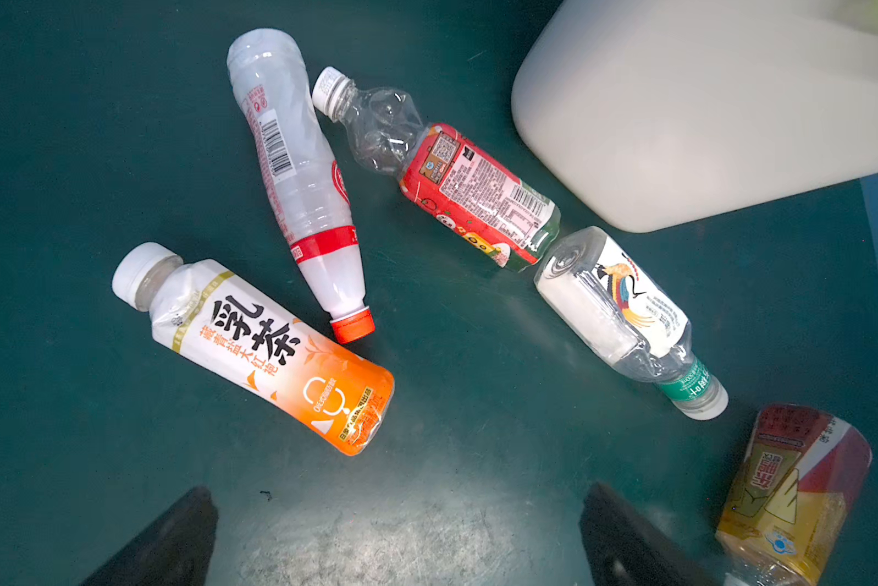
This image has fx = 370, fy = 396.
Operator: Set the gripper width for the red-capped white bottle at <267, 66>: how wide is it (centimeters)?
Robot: 5.0
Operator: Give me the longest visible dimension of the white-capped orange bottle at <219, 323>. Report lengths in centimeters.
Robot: 18.5
